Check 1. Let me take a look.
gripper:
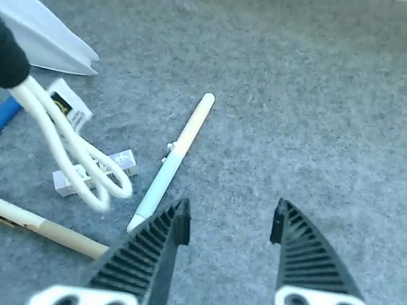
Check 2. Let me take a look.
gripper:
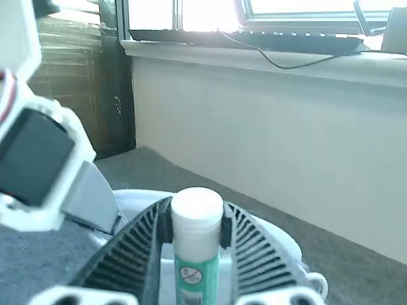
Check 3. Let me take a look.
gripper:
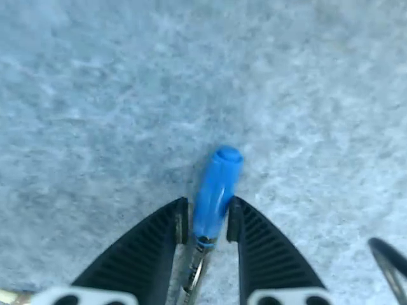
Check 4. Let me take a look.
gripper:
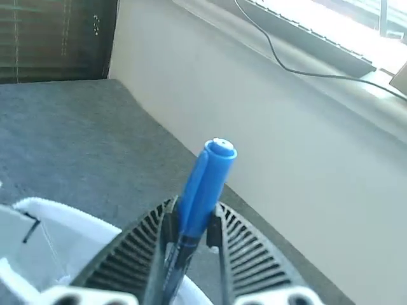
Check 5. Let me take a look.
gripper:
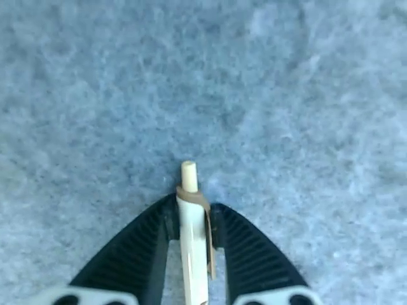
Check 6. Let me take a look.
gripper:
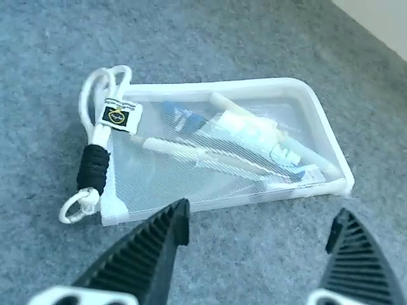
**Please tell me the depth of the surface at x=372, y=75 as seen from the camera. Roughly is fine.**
38 centimetres.

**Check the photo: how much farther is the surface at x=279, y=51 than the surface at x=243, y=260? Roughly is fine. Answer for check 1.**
11 centimetres, approximately.

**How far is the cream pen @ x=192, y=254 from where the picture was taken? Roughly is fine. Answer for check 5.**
It's roughly 11 centimetres from the lens.

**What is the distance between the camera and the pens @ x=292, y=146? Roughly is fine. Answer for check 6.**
Somewhere near 28 centimetres.

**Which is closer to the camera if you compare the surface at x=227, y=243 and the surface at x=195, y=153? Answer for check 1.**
The surface at x=227, y=243, by the look of it.

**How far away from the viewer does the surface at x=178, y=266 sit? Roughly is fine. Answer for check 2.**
I'd estimate 13 centimetres.

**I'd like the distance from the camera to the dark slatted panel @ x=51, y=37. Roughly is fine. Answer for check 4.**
I'd estimate 61 centimetres.

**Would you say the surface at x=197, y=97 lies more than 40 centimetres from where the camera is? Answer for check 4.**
yes

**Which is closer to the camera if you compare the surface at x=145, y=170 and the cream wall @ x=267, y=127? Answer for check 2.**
Looks like the cream wall @ x=267, y=127.

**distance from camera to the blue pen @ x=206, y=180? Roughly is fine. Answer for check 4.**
Close to 11 centimetres.

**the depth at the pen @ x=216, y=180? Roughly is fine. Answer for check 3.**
11 centimetres, roughly.

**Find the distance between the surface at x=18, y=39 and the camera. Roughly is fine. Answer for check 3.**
Its depth is about 10 centimetres.

